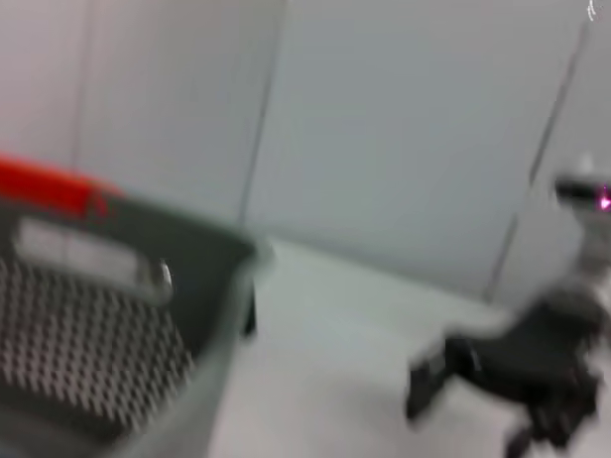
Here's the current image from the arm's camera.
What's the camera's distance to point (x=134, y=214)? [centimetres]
Point (x=134, y=214) sits about 36cm away.

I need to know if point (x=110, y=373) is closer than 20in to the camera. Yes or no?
Yes

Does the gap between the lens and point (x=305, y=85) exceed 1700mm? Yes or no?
No

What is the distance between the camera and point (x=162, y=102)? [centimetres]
It's 65cm away.

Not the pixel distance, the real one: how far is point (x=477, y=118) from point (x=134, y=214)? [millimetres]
Roughly 578mm in a straight line.

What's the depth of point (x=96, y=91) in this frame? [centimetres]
The camera is 55cm from point (x=96, y=91).

